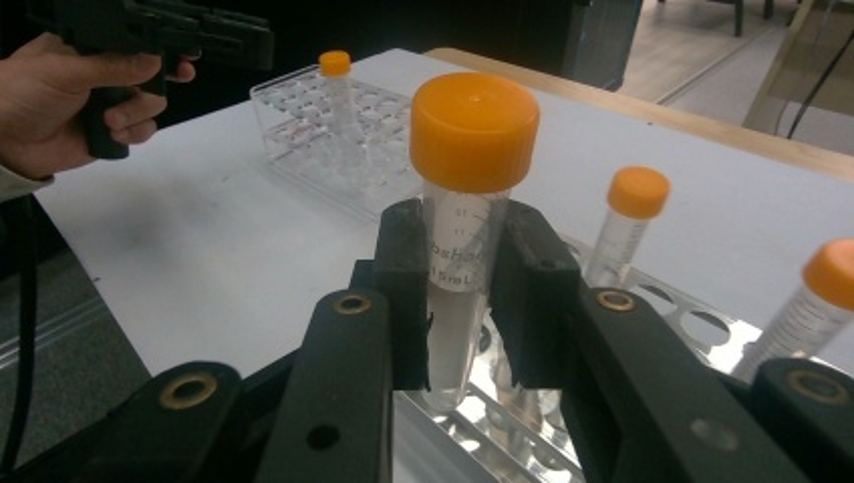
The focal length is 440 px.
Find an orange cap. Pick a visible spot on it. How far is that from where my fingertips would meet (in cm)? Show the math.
Where the fingertips would meet: pixel (461, 266), depth ~ 11.2 cm
Orange cap: pixel (476, 113), depth ~ 7.3 cm
Forward = object depth - fingertip depth = 7.3 - 11.2 = -3.9 cm
Right of the fingertips ~ -0.1 cm
Down from the fingertips ~ -2.8 cm
Straight-line distance = sqrt(forward**2 + right**2 + down**2) = sqrt((-3.9)**2 + (-0.1)**2 + (-2.8)**2) = 4.8 cm
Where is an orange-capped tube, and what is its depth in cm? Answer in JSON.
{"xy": [816, 312], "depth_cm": 13.7}
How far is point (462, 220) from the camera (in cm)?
8.4
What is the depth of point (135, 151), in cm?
46.0
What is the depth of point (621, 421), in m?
0.057
